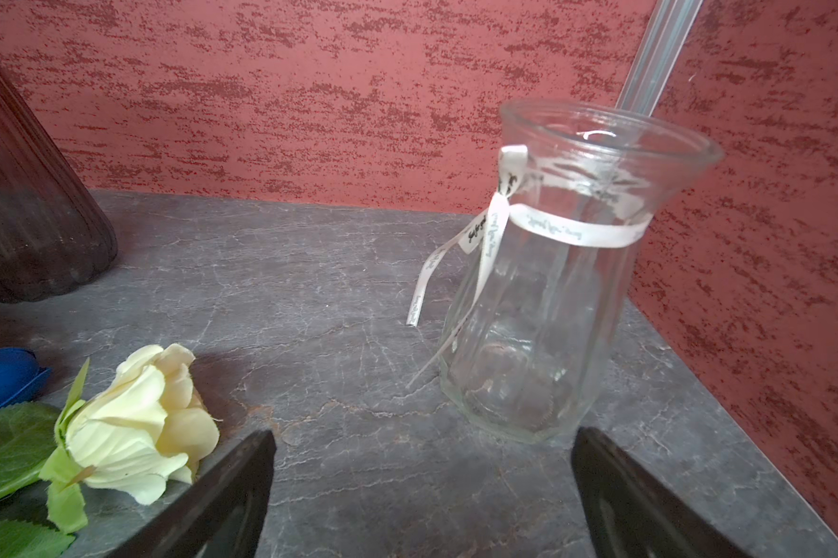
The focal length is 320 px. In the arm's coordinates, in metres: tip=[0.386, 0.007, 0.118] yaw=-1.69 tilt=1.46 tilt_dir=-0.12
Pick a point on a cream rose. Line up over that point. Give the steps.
Cream rose: pixel (142, 432)
Going straight down, the gripper lands: below the picture
Offset right in the picture ≈ -0.124 m
Offset up in the picture ≈ 0.030 m
Picture right, in the arm's axes = (cos(yaw), sin(yaw)) = (cos(-1.69), sin(-1.69)) = (-0.119, -0.993)
Picture up, in the arm's axes = (-sin(yaw), cos(yaw)) = (0.993, -0.119)
Move = offset right × picture right + offset up × picture up = -0.124 × (-0.119, -0.993) + 0.030 × (0.993, -0.119) = (0.045, 0.120) m
New position = tip + move = (0.386, 0.007) + (0.045, 0.120) = (0.431, 0.127) m
Distance to move = √(0.045² + 0.120²) = 0.128 m
Lined up before moving (within 0.02 m)? 0.128 ≥ 0.02, so no
